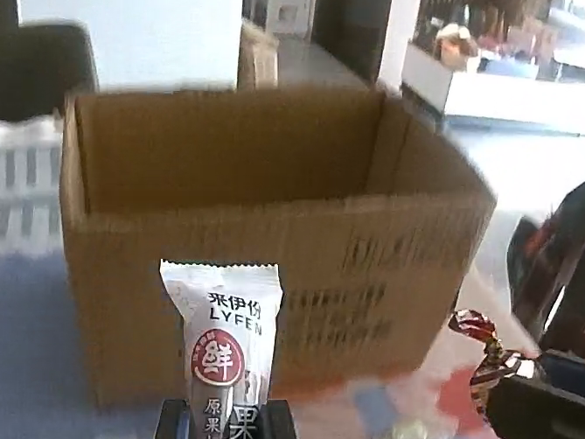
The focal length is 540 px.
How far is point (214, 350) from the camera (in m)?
0.12
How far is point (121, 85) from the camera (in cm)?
139.8
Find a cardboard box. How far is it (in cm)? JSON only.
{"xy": [335, 188], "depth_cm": 42.1}
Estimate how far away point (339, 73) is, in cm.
295.6
